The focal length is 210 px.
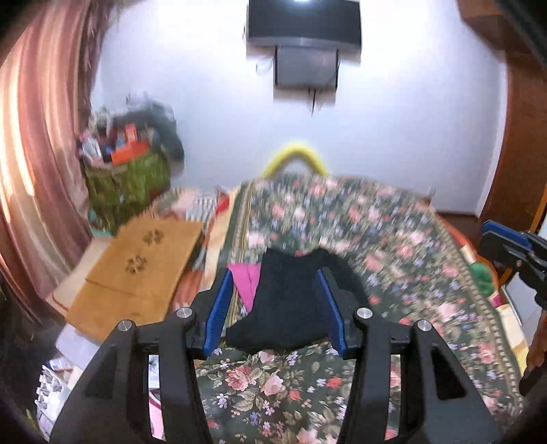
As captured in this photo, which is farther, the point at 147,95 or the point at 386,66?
the point at 147,95

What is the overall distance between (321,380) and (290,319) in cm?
12.5

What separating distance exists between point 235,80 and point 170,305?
1.36 meters

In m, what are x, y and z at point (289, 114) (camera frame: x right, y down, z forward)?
(0.106, -0.717, 1.294)

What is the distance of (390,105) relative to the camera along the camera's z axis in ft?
3.86

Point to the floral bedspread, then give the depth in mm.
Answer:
[392, 246], 553 mm

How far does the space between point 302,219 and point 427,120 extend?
146.1 cm

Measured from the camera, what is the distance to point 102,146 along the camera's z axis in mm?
1074

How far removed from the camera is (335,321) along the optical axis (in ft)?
0.26

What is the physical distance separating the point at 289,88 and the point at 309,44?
349mm

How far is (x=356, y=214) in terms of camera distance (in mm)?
679

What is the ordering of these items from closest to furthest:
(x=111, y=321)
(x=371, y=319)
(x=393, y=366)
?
(x=371, y=319), (x=393, y=366), (x=111, y=321)

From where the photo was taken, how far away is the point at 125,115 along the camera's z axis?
3.435 ft

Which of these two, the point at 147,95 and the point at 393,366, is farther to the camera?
the point at 147,95

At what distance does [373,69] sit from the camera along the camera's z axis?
1.05 meters

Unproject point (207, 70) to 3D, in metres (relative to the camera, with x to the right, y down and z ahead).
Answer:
(-0.457, -1.032, 1.119)

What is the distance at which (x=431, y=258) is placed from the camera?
1.568 feet

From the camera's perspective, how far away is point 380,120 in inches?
49.37
